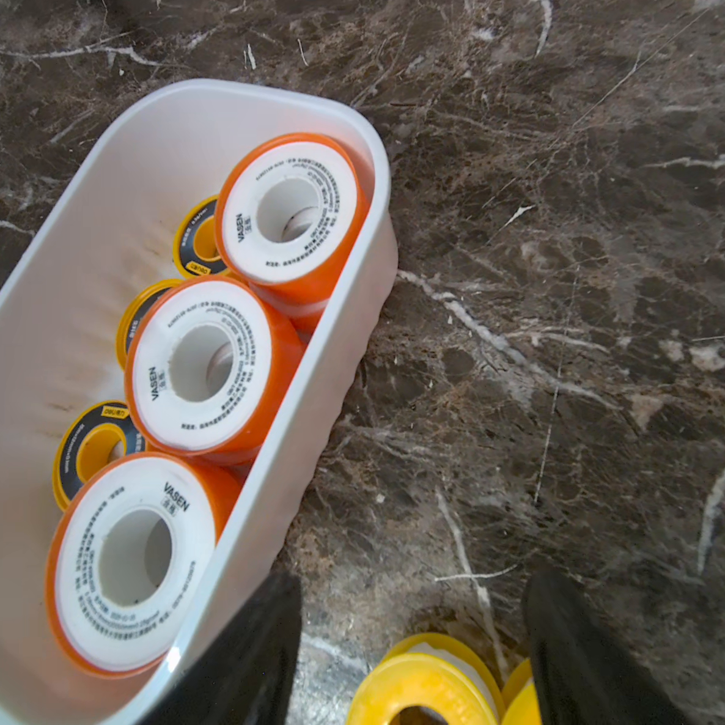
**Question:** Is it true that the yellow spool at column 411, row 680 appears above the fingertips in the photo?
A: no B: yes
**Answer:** A

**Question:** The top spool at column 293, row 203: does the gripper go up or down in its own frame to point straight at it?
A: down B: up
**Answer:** B

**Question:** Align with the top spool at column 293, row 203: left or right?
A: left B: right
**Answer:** A

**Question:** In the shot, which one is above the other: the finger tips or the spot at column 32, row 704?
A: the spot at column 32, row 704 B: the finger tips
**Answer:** B

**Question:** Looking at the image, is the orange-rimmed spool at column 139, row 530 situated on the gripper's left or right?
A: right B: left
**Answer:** B

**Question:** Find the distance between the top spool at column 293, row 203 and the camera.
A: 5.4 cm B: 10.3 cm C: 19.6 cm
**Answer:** C

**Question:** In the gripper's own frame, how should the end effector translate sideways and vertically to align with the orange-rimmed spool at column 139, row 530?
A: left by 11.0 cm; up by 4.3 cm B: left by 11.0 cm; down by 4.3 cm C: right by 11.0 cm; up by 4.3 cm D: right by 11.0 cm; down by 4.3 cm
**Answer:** B

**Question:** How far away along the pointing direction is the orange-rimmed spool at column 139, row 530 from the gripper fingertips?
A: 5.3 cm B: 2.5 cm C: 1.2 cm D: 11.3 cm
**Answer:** A

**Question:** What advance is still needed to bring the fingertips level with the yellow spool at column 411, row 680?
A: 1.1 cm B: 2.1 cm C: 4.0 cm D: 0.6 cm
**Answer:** B

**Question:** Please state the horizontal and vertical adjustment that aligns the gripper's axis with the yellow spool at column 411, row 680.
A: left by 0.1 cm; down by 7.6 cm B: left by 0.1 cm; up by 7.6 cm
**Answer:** A

